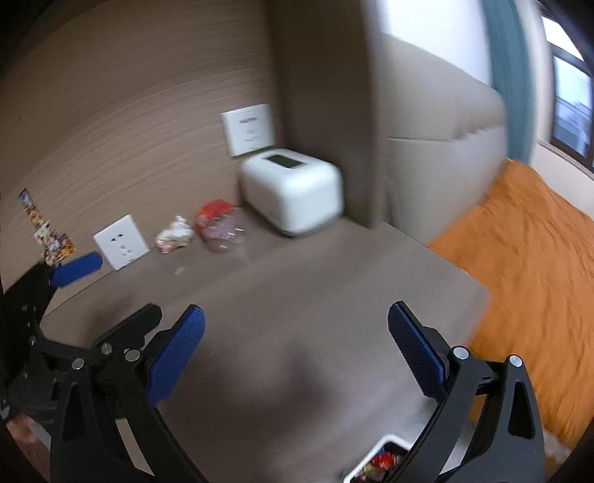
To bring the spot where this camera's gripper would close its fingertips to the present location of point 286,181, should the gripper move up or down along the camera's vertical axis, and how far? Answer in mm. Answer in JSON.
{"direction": "up", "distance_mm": 121}

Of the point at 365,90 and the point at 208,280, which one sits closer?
the point at 365,90

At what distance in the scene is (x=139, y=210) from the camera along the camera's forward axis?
1.084 feet

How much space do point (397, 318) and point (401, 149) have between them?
0.445m

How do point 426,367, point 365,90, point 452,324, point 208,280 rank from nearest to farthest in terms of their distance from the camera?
point 426,367 < point 452,324 < point 365,90 < point 208,280

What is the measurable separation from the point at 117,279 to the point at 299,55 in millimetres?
496

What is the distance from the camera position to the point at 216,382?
0.189 m

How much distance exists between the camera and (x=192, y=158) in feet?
1.140

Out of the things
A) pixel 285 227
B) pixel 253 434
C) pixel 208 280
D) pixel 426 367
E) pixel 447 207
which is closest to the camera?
pixel 426 367

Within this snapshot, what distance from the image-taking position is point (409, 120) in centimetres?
38.2

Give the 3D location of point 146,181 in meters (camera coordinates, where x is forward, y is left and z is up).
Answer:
(0.315, 0.255, 0.108)

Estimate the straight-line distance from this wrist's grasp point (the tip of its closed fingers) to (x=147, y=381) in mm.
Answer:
91

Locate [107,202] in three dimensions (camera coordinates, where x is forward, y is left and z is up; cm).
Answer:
(28.6, 32.3, 7.2)

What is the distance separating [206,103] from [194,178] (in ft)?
0.449

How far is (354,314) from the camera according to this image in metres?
0.235

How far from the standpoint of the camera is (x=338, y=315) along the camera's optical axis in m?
0.237

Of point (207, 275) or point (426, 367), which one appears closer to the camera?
point (426, 367)

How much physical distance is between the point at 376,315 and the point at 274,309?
4.52 inches

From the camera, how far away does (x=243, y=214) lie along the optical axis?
1.382 feet

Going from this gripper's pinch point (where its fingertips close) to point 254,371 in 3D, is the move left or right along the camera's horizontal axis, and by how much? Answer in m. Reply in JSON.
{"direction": "left", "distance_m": 0.043}

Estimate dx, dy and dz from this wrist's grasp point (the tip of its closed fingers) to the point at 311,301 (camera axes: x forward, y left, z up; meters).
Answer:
(0.127, -0.016, -0.029)

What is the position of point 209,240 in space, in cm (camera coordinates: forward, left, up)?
(36.2, 14.5, 0.6)

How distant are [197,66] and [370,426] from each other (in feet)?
1.693

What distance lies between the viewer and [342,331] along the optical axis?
0.221 metres

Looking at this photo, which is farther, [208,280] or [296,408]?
[208,280]

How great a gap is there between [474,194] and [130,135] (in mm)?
1035

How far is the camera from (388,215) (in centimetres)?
53.1
